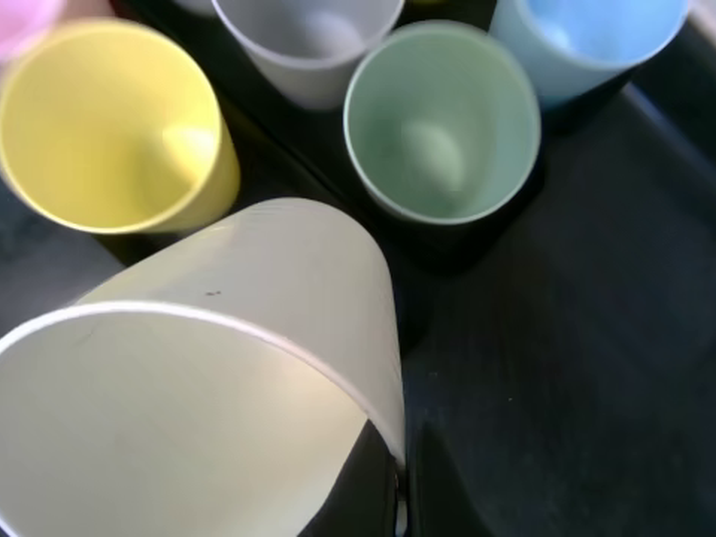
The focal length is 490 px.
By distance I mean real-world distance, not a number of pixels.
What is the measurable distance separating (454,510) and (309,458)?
0.260ft

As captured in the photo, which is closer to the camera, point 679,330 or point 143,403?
point 143,403

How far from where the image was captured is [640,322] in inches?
10.59

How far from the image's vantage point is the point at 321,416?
5.67 inches

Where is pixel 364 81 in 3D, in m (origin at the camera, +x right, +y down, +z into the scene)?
(0.003, -0.071, 0.186)

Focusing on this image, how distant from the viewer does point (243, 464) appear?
132mm

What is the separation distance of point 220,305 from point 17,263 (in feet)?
0.786

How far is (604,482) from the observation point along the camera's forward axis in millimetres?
266

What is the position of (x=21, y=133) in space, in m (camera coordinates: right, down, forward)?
(-0.117, -0.047, 0.180)

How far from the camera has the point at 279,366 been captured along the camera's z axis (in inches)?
6.03

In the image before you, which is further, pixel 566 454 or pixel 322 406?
pixel 566 454

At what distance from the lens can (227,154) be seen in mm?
201

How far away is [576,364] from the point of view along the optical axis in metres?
0.267

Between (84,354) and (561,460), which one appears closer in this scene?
(84,354)

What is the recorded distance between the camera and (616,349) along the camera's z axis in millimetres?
268

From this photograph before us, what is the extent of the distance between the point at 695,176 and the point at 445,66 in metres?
0.180

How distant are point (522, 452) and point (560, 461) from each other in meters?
0.023
